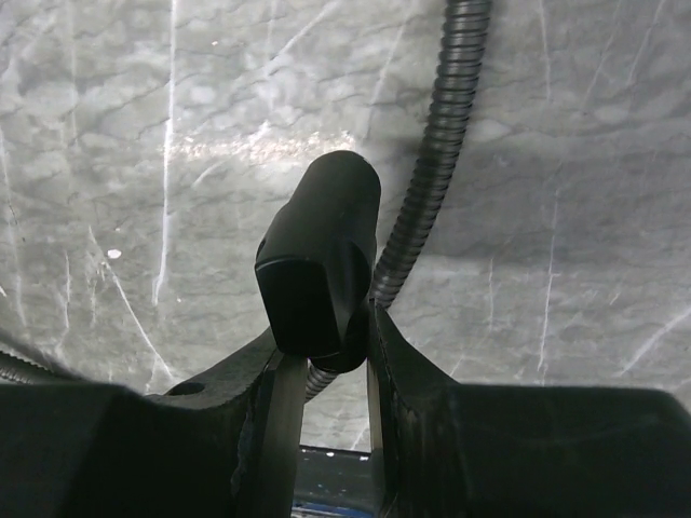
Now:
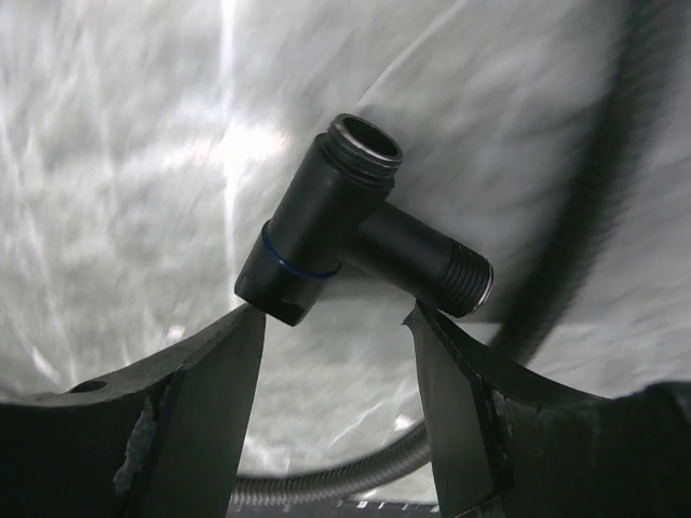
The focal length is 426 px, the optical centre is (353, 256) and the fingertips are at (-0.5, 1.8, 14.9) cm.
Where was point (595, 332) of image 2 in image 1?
[450, 278]
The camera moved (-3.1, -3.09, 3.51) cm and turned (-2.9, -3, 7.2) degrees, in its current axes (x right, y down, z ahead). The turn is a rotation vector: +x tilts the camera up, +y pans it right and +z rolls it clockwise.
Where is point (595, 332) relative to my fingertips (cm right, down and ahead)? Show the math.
In image 1: (450, 278)
Lens distortion: small
With the camera's turn undone = (450, 278) rotated by (2.9, 3, -7.2) degrees = (474, 243)
Shift in x = 474 - 595 = -121 px
Pixels from centre = 474 - 353 = 121 px
Depth = (focal length * move right - pixels from centre * move ahead) / shift = (426 * (-3.1) - 121 * 3.51) / (-121) = (-1320.6 - 424.71) / (-121) = -1745.31 / (-121) = 14.4 cm
Right of the camera = (x - centre x) * depth / focal length = (595 - 353) * 14.4 / 426 = 8.2 cm
Down from the camera = (y - centre y) * depth / focal length = (332 - 256) * 14.4 / 426 = 2.6 cm
From the fingertips = (right, down, depth) - fingertips = (8.2, 2.6, 14.4) - (-0.5, 1.8, 14.9) = (8.7, 0.8, -0.5) cm
Between the fingers? no
